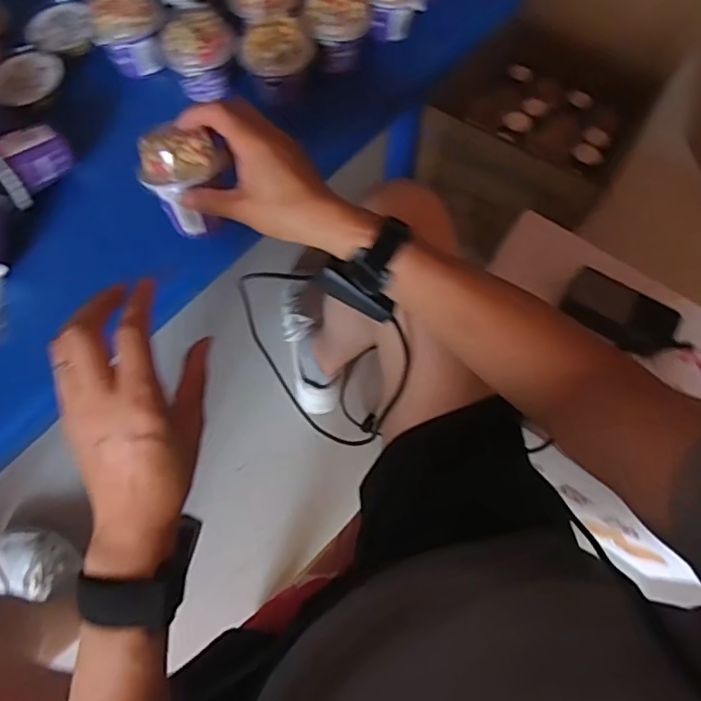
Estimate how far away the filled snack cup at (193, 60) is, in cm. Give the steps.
Edges: (200, 7), (200, 102)
Physical size ≈ 9.4 cm
Apparent size = 102 - 7 = 95 px
Focal length ≈ 560 px
Distance from the camera = focal length * physical size / apparent size = 560 * 9.4 / 95 = 55.4 cm
